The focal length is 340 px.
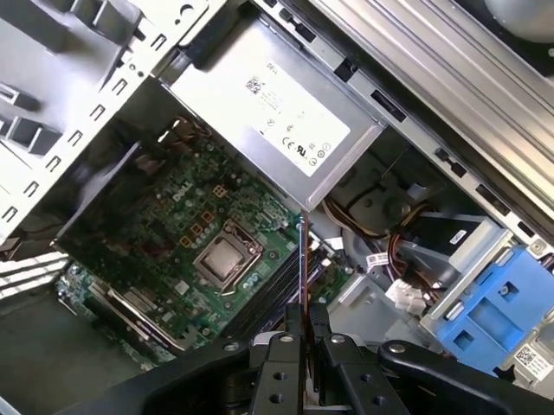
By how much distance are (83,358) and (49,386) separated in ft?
0.161

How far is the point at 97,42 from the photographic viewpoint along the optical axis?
0.383 m

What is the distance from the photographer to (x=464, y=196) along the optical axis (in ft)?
0.766

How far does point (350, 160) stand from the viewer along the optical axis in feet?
0.762

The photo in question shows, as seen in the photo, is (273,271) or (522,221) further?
(273,271)

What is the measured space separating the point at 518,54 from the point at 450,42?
0.244 feet

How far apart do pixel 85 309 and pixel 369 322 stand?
32.4cm

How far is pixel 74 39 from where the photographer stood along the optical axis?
15.05 inches

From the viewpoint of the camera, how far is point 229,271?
37.5 cm

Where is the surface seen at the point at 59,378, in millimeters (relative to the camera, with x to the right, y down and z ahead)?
(-196, 151, 304)

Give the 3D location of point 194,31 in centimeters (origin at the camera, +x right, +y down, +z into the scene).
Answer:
(-5.4, -11.6, 21.8)

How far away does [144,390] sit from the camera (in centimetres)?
8.4

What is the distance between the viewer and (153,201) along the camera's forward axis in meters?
0.379

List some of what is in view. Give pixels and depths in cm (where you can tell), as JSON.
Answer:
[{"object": "ram", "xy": [302, 258]}, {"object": "processor", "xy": [228, 257], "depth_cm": 37.4}]

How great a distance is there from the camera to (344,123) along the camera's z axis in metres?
0.232

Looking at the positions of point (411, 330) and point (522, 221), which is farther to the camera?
point (411, 330)

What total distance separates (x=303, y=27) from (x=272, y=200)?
0.628 ft

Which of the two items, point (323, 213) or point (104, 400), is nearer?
point (104, 400)
